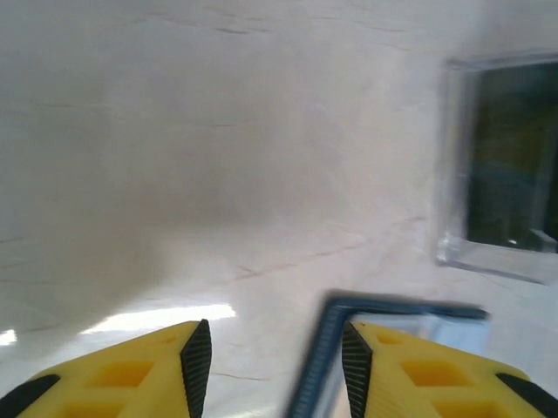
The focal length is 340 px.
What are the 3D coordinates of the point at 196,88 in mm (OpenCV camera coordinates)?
(-22, -35, 99)

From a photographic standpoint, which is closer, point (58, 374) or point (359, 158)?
point (58, 374)

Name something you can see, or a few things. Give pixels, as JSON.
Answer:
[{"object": "clear stand", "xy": [502, 261]}]

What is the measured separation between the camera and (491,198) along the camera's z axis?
176 millimetres

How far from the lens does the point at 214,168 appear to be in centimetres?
10.8

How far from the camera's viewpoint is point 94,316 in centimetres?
9.9

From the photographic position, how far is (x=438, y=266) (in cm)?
19.4

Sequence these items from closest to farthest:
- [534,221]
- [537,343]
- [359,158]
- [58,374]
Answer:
1. [58,374]
2. [359,158]
3. [534,221]
4. [537,343]

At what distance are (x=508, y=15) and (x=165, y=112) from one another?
18.4 cm

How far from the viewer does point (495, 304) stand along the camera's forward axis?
0.825ft

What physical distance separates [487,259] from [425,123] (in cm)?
12.4

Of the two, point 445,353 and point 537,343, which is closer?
point 445,353

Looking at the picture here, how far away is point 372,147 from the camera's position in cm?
14.3

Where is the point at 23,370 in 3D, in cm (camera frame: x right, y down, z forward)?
(-6.8, 4.4, 9.2)

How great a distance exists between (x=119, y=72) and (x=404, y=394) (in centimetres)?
9.5

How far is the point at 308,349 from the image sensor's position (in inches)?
5.97

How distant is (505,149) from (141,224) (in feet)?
0.555

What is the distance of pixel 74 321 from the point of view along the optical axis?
96mm
